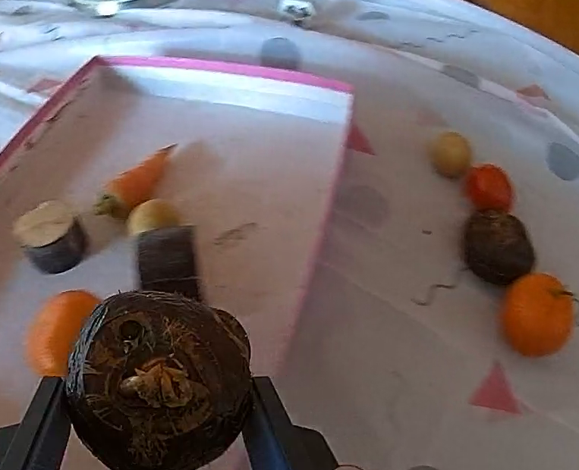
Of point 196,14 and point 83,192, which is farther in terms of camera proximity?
point 196,14

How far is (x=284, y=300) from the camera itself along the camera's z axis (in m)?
0.211

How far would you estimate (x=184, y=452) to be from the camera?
3.73 inches

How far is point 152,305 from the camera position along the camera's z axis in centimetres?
10.7

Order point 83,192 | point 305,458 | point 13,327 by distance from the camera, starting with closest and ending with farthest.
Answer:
point 305,458
point 13,327
point 83,192

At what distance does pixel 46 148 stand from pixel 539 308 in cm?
29.3

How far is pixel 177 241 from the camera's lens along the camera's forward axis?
7.31 inches

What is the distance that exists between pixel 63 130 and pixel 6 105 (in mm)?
91

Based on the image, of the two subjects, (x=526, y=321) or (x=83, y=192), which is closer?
(x=526, y=321)

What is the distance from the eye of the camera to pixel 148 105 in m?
0.300

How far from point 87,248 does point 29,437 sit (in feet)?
0.527

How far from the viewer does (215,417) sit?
9.8cm

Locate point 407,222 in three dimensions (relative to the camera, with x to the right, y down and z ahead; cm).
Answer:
(6.6, -0.7, 25.2)

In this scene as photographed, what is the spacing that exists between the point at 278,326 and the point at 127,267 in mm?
80

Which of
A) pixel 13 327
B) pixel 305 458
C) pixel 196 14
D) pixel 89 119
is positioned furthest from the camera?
pixel 196 14

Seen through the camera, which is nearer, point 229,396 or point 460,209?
point 229,396

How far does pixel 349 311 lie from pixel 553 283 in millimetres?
103

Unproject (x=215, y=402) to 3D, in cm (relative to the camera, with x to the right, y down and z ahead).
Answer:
(-1.5, 3.7, 9.9)

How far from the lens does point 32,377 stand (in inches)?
6.98

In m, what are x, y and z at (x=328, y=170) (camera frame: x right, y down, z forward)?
(0.023, -0.036, 0.264)

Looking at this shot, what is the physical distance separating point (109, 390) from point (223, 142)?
20.6cm

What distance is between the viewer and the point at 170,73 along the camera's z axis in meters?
0.296

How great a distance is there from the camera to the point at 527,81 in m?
0.349
